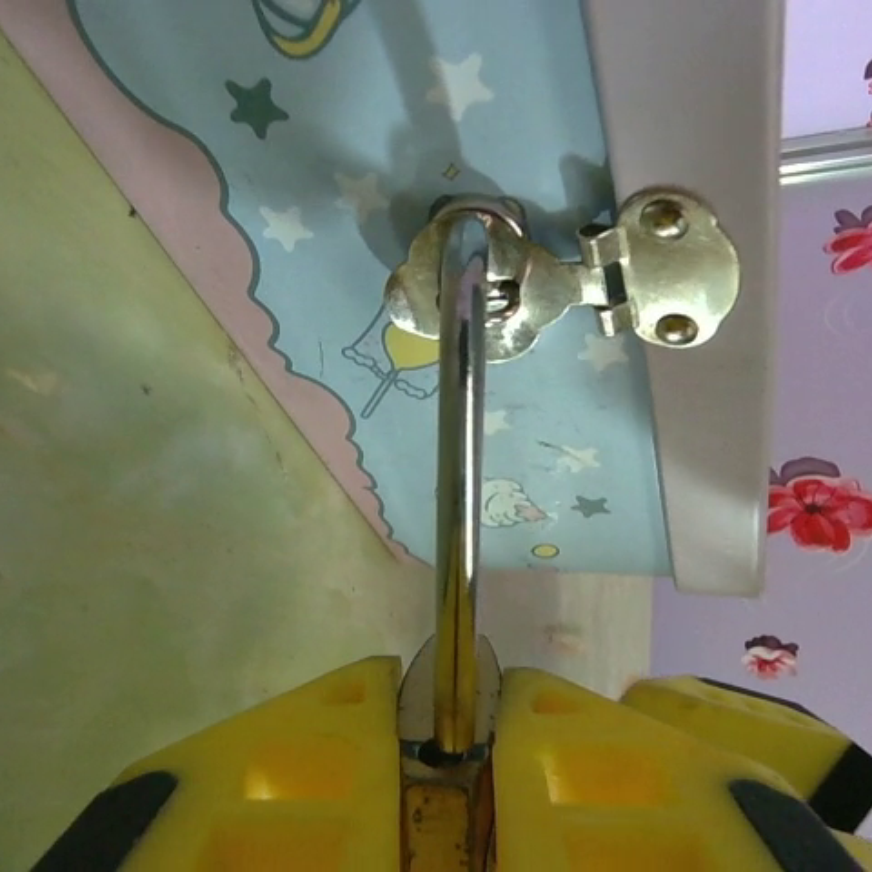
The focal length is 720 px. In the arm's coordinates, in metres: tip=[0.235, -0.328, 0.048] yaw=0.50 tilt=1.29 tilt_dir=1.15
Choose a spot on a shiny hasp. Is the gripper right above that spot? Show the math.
Shiny hasp: pixel (560, 291)
Going straight down, the gripper lands at: (233, 639)
Gap right in the picture ≈ -0.015 m (as if seen from straight overhead; perspective puts the point's pixel right of the landing spot)
Gap up in the picture ≈ 0.044 m
Picture right, in the arm's axes = (cos(yaw), sin(yaw)) = (cos(0.50), sin(0.50)) = (0.878, 0.479)
Picture up, in the arm's axes = (-sin(yaw), cos(yaw)) = (-0.479, 0.878)
Move = gap right · picture right + gap up · picture up = -0.015 · (0.878, 0.479) + 0.044 · (-0.479, 0.878) = (-0.034, 0.031) m
Goal = tip + move = (0.235, -0.328) + (-0.034, 0.031) = (0.201, -0.297) m
Distance to move = √((-0.034)² + 0.031²) = 0.046 m
Lined up (within 0.02 m)? 0.046 ≥ 0.02, so no
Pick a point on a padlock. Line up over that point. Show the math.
Padlock: pixel (444, 807)
Going straight down, the gripper lands at: (233, 639)
Gap right in the picture ≈ -0.024 m (as if seen from straight overhead; perspective puts the point's pixel right of the landing spot)
Gap up in the picture ≈ -0.009 m
Picture right, in the arm's axes = (cos(yaw), sin(yaw)) = (cos(0.50), sin(0.50)) = (0.878, 0.479)
Picture up, in the arm's axes = (-sin(yaw), cos(yaw)) = (-0.479, 0.878)
Move = gap right · picture right + gap up · picture up = -0.024 · (0.878, 0.479) + (-0.009) · (-0.479, 0.878) = (-0.017, -0.019) m
Goal = tip + move = (0.235, -0.328) + (-0.017, -0.019) = (0.218, -0.347) m
Distance to move = √((-0.017)² + (-0.019)²) = 0.025 m
Lined up already (within 0.02 m)? 0.025 ≥ 0.02, so no
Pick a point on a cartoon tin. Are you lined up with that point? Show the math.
Cartoon tin: pixel (384, 129)
Going straight down, the gripper lands at: (233, 639)
Gap right in the picture ≈ -0.030 m (as if seen from straight overhead; perspective puts the point's pixel right of the landing spot)
Gap up in the picture ≈ 0.057 m
Picture right, in the arm's axes = (cos(yaw), sin(yaw)) = (cos(0.50), sin(0.50)) = (0.878, 0.479)
Picture up, in the arm's axes = (-sin(yaw), cos(yaw)) = (-0.479, 0.878)
Move = gap right · picture right + gap up · picture up = -0.030 · (0.878, 0.479) + 0.057 · (-0.479, 0.878) = (-0.054, 0.036) m
Goal = tip + move = (0.235, -0.328) + (-0.054, 0.036) = (0.181, -0.292) m
Distance to move = √((-0.054)² + 0.036²) = 0.065 m
Lined up (within 0.02 m)? 0.065 ≥ 0.02, so no
